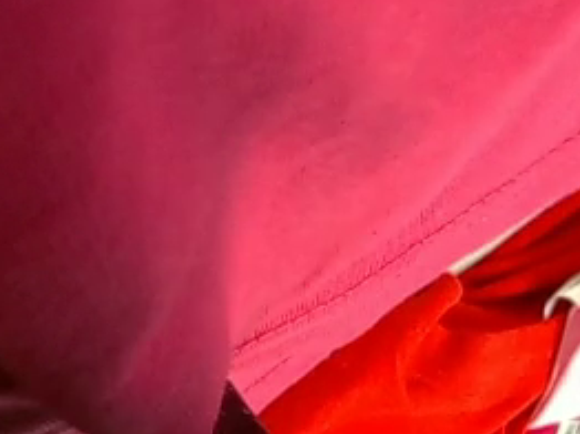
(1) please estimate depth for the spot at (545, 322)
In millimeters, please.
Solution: 326 mm
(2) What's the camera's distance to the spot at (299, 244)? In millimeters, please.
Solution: 145 mm
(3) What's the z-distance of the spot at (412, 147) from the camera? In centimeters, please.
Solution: 14.4 cm
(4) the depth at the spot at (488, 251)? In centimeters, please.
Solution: 34.1 cm
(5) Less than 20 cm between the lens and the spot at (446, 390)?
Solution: no
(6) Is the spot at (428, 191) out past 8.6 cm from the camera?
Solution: yes
